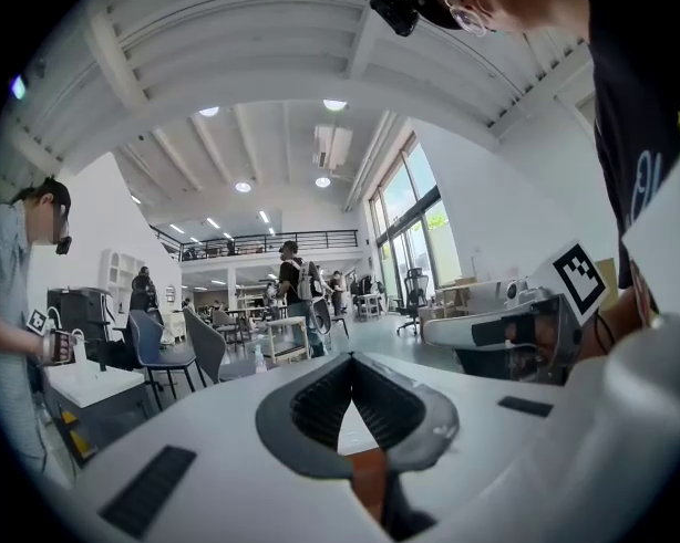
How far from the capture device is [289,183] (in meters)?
6.471

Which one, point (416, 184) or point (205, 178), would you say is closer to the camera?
point (416, 184)

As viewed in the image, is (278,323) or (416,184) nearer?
(278,323)

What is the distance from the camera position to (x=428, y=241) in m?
3.385

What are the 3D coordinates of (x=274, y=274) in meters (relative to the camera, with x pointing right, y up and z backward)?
(-2.900, -0.144, -7.136)

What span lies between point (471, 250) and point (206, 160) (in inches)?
315.19

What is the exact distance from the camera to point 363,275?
641.4cm

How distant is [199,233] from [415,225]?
8.216 m

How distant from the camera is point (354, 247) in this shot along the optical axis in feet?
21.792

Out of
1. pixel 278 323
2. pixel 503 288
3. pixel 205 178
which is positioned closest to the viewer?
pixel 278 323

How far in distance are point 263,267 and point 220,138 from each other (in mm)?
4673

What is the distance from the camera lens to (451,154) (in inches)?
81.90

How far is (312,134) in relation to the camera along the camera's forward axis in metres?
4.252

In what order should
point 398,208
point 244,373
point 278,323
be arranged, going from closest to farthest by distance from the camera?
1. point 244,373
2. point 278,323
3. point 398,208

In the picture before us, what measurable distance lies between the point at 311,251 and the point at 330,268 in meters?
1.149

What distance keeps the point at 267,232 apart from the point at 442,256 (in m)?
6.818

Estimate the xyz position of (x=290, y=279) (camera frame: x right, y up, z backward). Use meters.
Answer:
(-0.539, -0.085, -1.799)

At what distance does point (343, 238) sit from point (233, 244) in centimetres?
445.9

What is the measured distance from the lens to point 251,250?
6.211 meters

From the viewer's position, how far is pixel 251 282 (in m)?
7.484

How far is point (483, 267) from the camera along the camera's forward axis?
1906 millimetres

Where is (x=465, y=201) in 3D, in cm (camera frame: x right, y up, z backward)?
(188.1, 106.0, -204.4)

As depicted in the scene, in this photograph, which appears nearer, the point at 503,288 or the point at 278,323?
the point at 278,323
